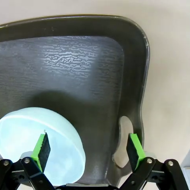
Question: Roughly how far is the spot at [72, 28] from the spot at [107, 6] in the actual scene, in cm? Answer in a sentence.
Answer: Going straight from the spot at [72, 28] to the spot at [107, 6] covers 4.1 cm.

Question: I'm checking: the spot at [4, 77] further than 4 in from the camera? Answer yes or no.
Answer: yes

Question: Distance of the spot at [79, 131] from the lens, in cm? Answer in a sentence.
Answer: The camera is separated from the spot at [79, 131] by 18.5 cm.

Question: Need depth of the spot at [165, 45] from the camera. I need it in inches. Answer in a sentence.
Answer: The spot at [165, 45] lies at roughly 5.2 in from the camera.

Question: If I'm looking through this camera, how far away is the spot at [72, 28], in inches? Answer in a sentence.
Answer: Seen from the camera, the spot at [72, 28] lies at a depth of 4.9 in.

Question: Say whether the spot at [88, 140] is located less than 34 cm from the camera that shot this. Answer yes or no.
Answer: yes

